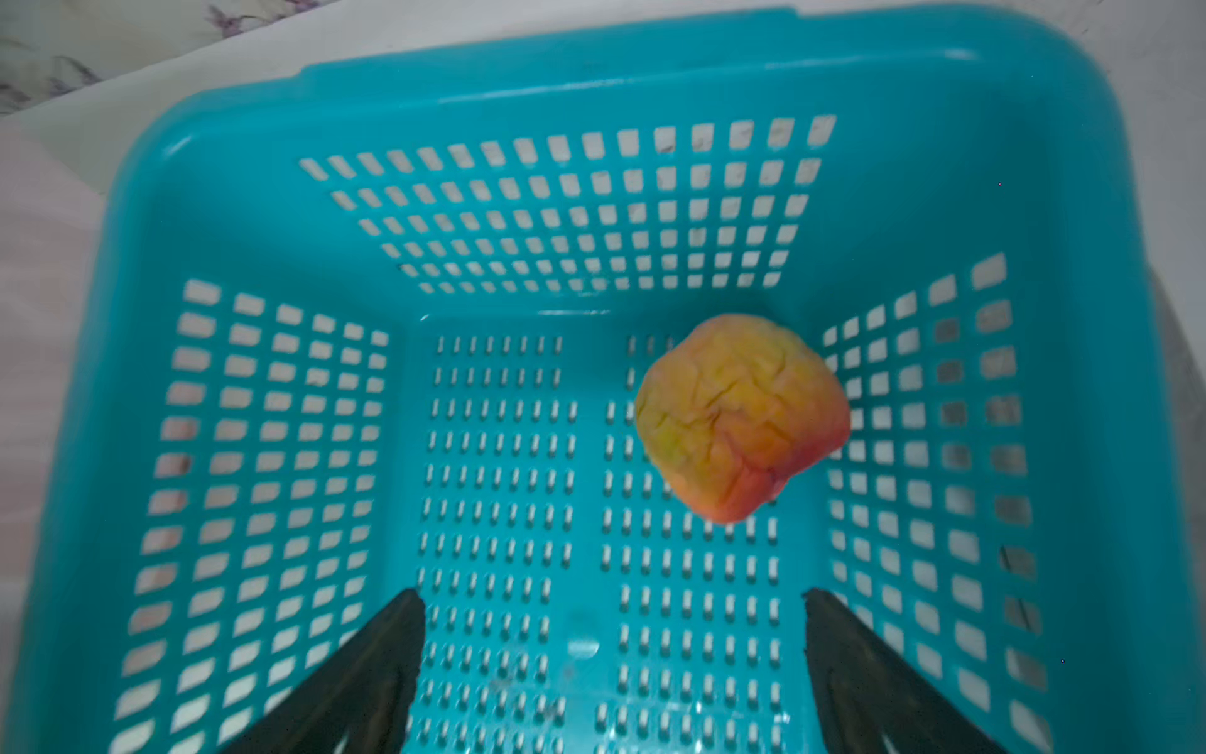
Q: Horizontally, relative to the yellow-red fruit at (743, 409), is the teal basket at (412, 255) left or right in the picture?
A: Left
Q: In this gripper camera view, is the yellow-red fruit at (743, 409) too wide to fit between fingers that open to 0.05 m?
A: Yes
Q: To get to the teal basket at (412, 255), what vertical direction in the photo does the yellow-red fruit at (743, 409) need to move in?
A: Up
